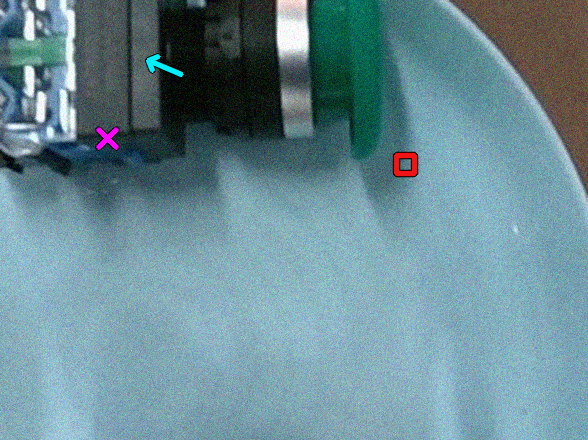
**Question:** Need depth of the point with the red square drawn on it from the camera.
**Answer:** 0.172 metres

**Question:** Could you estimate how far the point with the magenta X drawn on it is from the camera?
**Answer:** 0.145 metres

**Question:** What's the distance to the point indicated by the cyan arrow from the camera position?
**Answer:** 0.144 metres

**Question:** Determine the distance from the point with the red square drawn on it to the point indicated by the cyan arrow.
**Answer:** 0.058 metres

